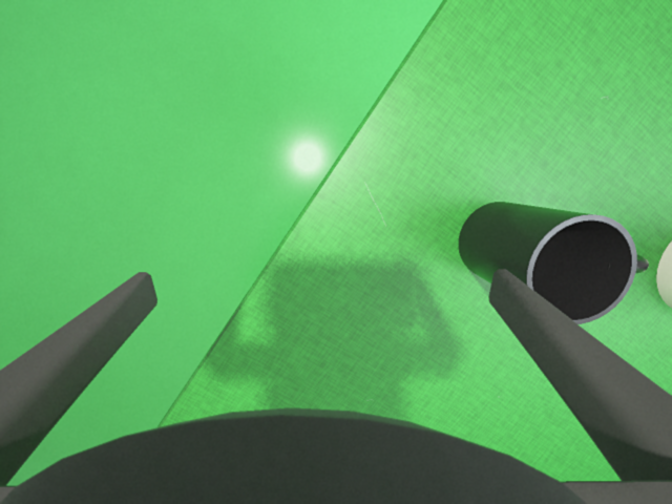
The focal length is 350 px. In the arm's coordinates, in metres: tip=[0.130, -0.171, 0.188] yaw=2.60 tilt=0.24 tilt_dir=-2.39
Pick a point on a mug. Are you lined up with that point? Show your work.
Mug: pixel (564, 265)
Going straight down, the gripper lands at: (316, 218)
Gap right in the picture ≈ 0.182 m
Gap up in the picture ≈ -0.032 m
Picture right, in the arm's axes = (cos(yaw), sin(yaw)) = (cos(2.60), sin(2.60)) = (-0.857, 0.516)
Picture up, in the arm's axes = (-sin(yaw), cos(yaw)) = (-0.516, -0.857)
Move = gap right · picture right + gap up · picture up = 0.182 · (-0.857, 0.516) + (-0.032) · (-0.516, -0.857) = (-0.139, 0.121) m
Target = tip + move = (0.130, -0.171) + (-0.139, 0.121) = (-0.009, -0.050) m
Distance to move = √((-0.139)² + 0.121²) = 0.184 m
Lined up (within 0.02 m)? 0.184 ≥ 0.02, so no
